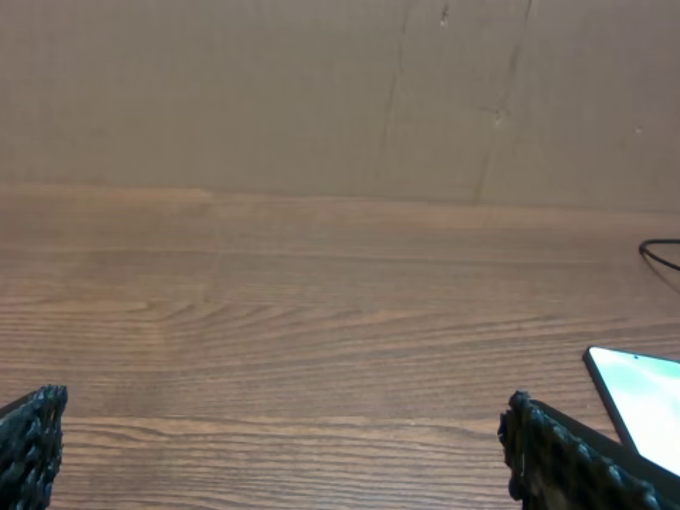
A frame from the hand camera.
Check the distance from my fingertips to the phone. A rough figure will do. Answer: 343 mm
